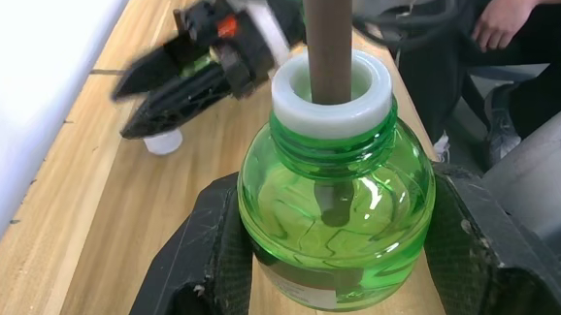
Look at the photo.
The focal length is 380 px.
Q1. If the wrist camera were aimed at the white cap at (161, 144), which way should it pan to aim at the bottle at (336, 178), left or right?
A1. Right

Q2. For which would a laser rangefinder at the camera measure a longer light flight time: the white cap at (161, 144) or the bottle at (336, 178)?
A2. The white cap

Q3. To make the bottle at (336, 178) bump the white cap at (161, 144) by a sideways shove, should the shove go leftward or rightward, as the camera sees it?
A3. Leftward

